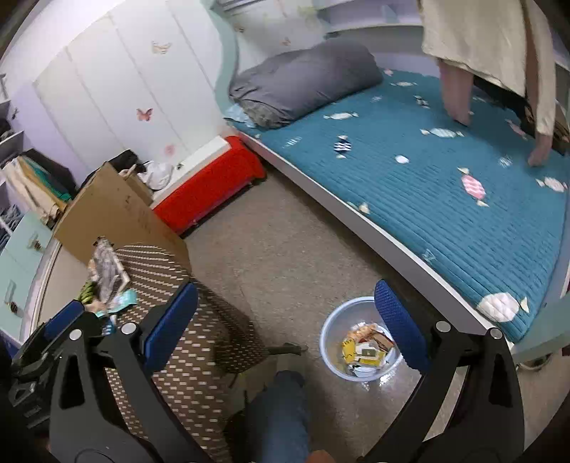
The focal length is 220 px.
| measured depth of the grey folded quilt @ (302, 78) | 101 centimetres |
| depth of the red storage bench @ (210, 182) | 139 centimetres |
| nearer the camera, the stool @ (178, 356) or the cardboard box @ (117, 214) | The stool |
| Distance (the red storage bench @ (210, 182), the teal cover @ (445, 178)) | 132 centimetres |
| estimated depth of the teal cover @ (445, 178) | 51 centimetres |
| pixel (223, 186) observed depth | 145 centimetres |
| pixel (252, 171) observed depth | 150 centimetres |
